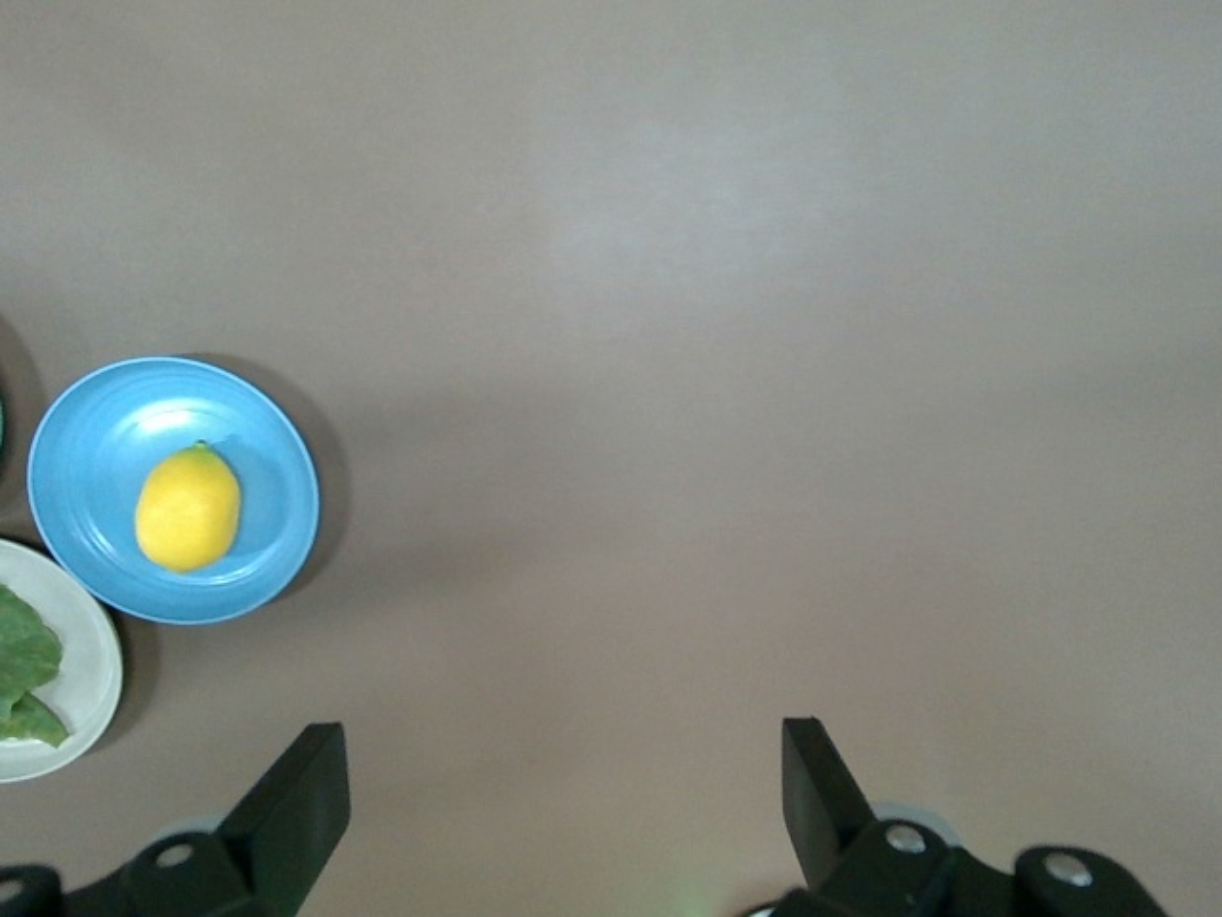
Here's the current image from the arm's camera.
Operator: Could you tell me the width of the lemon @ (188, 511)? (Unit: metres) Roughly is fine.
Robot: approx. 0.08 metres
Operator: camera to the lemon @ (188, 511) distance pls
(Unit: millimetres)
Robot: approx. 493 millimetres
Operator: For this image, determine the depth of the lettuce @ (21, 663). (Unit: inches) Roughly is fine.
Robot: approx. 21 inches
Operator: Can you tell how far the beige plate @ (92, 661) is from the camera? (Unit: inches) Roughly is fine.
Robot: approx. 22 inches
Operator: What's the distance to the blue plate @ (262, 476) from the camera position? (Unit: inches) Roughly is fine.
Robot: approx. 22 inches
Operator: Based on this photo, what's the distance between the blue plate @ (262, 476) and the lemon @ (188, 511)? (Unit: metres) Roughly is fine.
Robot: approx. 0.07 metres
